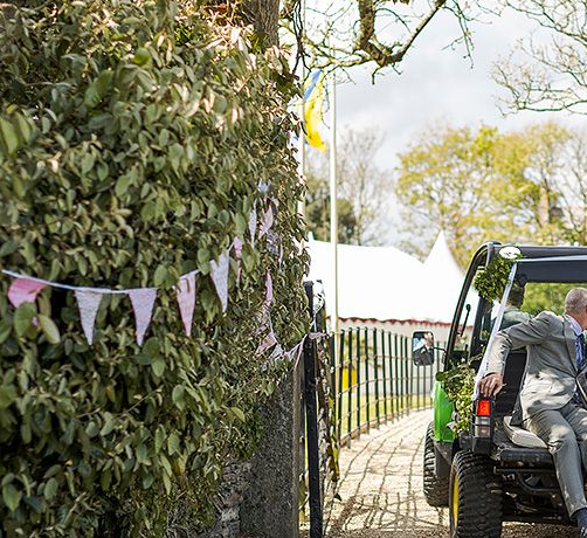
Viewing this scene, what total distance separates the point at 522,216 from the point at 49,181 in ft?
158

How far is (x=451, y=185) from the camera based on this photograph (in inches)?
2040

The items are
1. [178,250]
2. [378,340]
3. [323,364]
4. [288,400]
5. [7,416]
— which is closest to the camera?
[7,416]

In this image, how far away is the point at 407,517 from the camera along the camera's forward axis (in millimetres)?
9725

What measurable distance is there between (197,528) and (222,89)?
115 inches

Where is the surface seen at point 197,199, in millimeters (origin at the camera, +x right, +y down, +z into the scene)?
(-365, -263, 4159)

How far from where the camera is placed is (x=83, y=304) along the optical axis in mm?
3653

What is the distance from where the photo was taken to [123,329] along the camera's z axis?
3.83 meters

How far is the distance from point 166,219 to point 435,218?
158 ft

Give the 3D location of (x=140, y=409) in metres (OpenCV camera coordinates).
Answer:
(-0.56, 0.52, 4.03)

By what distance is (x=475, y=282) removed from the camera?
29.2ft

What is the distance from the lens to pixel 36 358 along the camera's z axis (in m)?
3.59

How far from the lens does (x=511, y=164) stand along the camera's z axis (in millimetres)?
50502

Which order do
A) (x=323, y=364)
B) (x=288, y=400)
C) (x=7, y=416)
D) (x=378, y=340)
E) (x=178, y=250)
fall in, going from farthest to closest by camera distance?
(x=378, y=340) > (x=323, y=364) > (x=288, y=400) > (x=178, y=250) > (x=7, y=416)

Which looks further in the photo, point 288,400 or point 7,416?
point 288,400

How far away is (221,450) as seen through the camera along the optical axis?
5517 millimetres

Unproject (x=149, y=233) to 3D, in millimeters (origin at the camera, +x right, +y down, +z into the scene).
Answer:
(-523, -129, 3975)

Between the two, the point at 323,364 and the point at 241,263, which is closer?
the point at 241,263

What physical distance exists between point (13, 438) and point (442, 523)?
6.42 m

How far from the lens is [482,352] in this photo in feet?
29.0

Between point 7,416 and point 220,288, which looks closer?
point 7,416

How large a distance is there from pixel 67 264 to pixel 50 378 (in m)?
0.37

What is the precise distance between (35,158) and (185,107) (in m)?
0.63
